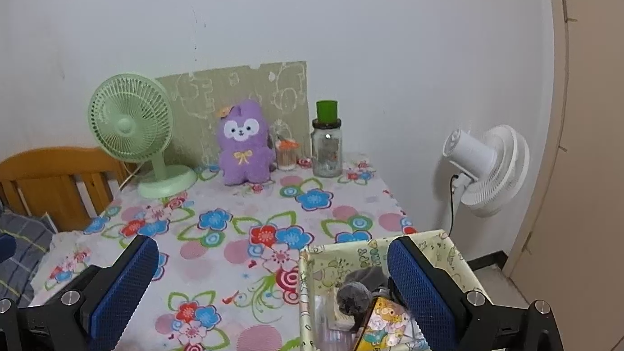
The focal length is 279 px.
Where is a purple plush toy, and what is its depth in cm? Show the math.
Pixel: (242, 145)
Edge pixels: (218, 144), (269, 140)
Apparent size = √((269 - 218)² + (144 - 140)²) = 51 px
Real size ≈ 13.1 cm
Distance from the camera = focal length × real size / apparent size = 279 × 13.1 / 51 = 71.7 cm
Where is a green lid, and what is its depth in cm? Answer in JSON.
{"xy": [327, 112], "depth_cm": 64.2}
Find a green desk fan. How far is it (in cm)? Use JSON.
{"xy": [135, 126], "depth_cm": 55.6}
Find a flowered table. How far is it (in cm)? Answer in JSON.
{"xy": [202, 256], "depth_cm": 46.1}
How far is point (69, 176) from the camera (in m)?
0.834
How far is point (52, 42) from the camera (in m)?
0.670
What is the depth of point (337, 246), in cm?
31.6
